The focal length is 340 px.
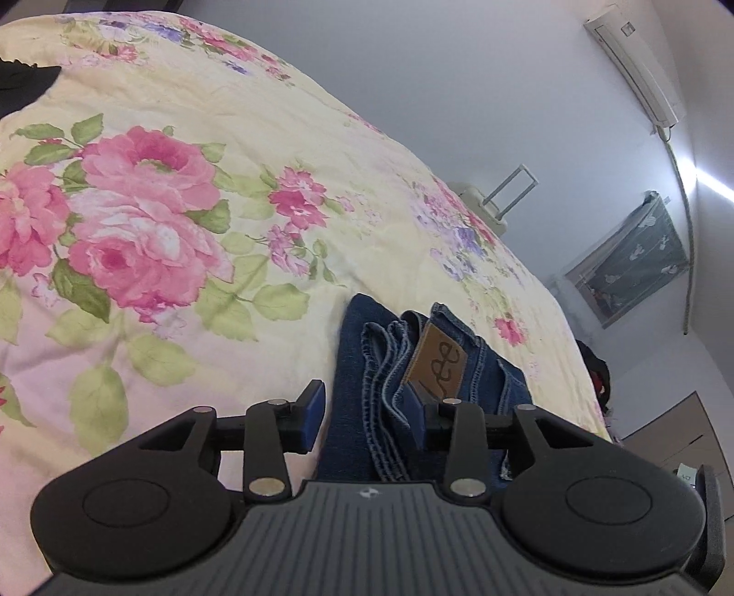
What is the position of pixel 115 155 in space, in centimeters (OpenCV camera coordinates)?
(-22.9, -13.8, 22.5)

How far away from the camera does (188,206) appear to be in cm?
26.0

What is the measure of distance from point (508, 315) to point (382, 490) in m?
0.611

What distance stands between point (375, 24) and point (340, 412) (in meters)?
2.019

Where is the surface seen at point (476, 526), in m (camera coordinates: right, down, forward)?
(0.019, 0.039, 0.049)

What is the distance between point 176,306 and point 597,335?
10.415ft

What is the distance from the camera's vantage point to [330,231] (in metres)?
0.377

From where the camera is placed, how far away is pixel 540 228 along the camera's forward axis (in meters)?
2.049

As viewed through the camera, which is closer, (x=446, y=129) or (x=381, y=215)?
(x=381, y=215)

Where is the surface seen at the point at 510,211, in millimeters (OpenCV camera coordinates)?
(916, -608, 2001)

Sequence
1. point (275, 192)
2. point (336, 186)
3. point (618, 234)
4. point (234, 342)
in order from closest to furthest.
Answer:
point (234, 342)
point (275, 192)
point (336, 186)
point (618, 234)

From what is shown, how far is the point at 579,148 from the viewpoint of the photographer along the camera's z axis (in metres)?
1.683

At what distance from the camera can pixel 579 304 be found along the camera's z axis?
237.3 centimetres

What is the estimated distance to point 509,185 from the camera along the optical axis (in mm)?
1795

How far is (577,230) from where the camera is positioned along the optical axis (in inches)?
79.81

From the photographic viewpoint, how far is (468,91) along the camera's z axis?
5.254 feet

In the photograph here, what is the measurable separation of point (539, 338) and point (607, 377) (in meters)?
2.310

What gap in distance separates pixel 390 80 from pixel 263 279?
184.8 cm

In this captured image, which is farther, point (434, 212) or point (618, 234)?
point (618, 234)

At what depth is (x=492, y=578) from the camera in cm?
3.7

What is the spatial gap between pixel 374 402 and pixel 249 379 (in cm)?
9.6

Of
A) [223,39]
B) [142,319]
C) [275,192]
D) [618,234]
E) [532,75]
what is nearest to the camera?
[142,319]

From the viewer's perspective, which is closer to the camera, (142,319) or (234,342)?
(142,319)
